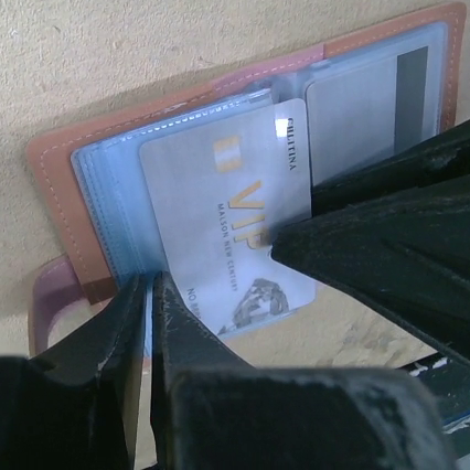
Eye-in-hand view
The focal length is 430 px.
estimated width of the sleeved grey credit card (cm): 5.3
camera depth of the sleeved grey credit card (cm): 13.8
